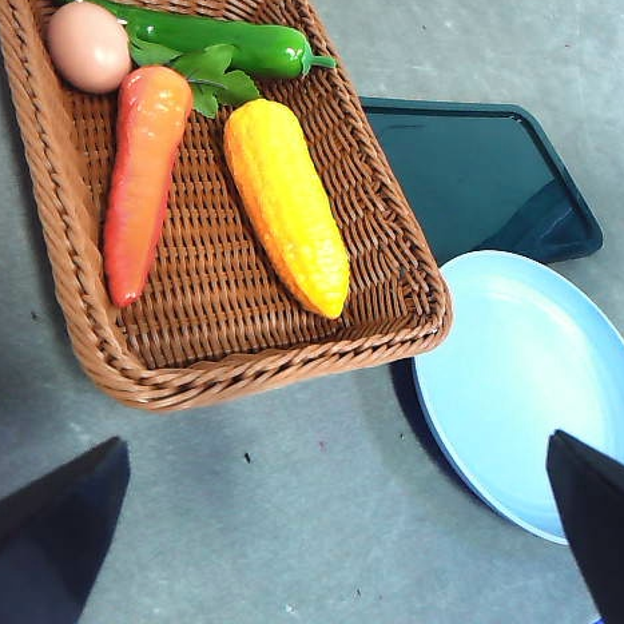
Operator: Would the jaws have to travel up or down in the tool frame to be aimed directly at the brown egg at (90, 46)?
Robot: The gripper should go up.
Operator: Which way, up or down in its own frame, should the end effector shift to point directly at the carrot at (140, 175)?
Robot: You'd move up.
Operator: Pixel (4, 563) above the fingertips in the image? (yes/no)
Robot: No.
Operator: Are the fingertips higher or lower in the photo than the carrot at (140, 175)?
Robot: In the photo, the fingertips appear lower than the carrot at (140, 175).
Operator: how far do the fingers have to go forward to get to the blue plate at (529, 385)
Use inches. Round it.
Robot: Close to 11 inches.
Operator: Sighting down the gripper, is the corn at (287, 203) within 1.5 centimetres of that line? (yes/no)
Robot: no
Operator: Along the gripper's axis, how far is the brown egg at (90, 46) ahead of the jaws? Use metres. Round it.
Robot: 0.25 metres from the fingertips.
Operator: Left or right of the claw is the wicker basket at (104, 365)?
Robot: Left for the wicker basket at (104, 365).
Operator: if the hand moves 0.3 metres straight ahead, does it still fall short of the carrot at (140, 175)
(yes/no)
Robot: no
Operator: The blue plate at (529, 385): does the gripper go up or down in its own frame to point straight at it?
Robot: You'd move down.
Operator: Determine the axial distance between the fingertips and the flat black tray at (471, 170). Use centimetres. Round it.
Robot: Close to 41 centimetres.
